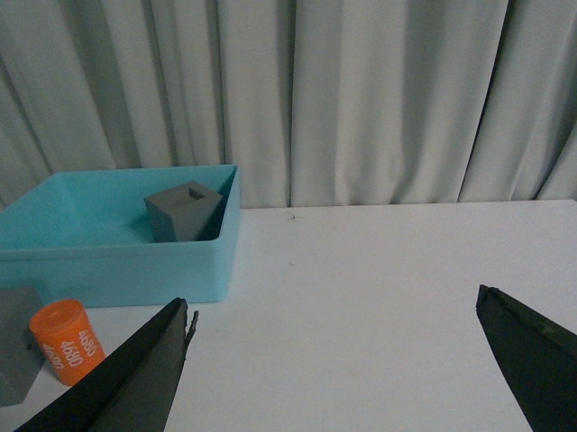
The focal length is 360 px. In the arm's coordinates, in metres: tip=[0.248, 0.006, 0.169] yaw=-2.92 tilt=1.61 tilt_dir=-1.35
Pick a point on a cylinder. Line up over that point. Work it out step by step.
Cylinder: pixel (64, 341)
Going straight down, the gripper lands: below the picture
Error right in the picture ≈ -0.237 m
Error up in the picture ≈ 0.180 m
Picture right, in the arm's axes = (cos(yaw), sin(yaw)) = (cos(-2.92), sin(-2.92)) = (-0.976, -0.220)
Picture up, in the arm's axes = (-sin(yaw), cos(yaw)) = (0.220, -0.976)
Move = error right * picture right + error up * picture up = -0.237 * (-0.976, -0.220) + 0.180 * (0.220, -0.976) = (0.271, -0.124) m
New position = tip + move = (0.248, 0.006) + (0.271, -0.124) = (0.519, -0.118) m
Distance to move = sqrt(0.271^2 + (-0.124)^2) = 0.298 m
Lined up to begin with (within 0.02 m)? 0.298 >= 0.02, so no
